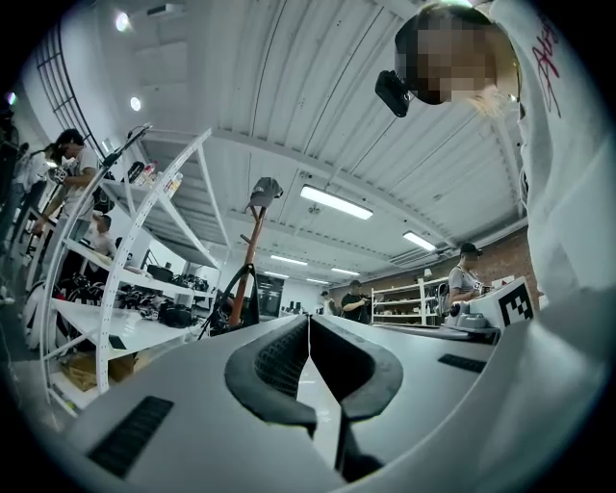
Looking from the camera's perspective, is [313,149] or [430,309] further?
[430,309]

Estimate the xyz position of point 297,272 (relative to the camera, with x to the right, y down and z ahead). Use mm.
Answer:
(-334, 1017, 5229)

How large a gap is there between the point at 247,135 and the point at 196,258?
5.765ft

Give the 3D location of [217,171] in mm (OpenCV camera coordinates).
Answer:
(-1565, -1278, 2140)

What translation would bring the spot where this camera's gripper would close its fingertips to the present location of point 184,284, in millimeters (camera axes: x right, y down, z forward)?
(-1213, 335, 1045)

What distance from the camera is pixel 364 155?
1.688 meters

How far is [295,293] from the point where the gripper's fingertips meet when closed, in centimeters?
547.3

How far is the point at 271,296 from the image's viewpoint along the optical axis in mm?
5454

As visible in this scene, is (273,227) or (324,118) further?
(273,227)

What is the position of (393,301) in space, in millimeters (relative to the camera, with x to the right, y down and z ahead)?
(2805, 1853, 4162)

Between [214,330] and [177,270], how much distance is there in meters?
3.289

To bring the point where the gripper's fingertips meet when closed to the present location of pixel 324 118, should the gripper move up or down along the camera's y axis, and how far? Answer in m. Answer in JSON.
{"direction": "up", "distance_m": 1.482}

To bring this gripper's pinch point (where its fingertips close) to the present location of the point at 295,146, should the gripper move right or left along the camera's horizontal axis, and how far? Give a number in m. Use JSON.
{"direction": "left", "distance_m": 0.167}

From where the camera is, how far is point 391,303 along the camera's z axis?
4.222 meters

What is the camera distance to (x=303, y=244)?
4261 millimetres

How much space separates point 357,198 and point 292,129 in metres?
1.535

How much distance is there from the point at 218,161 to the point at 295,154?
4.284ft

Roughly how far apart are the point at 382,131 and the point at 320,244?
3115 mm

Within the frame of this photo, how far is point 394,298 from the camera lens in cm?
426.0

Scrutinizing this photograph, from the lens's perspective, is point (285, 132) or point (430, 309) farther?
point (430, 309)

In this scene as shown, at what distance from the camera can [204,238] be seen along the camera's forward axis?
2.150m

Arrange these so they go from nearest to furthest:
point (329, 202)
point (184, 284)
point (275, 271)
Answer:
point (184, 284)
point (329, 202)
point (275, 271)

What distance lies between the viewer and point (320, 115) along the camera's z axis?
129.8 centimetres

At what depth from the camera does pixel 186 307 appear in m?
1.456

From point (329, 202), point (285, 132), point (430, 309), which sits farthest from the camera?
point (430, 309)

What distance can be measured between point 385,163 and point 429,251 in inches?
133.25

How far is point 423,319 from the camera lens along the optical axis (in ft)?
9.931
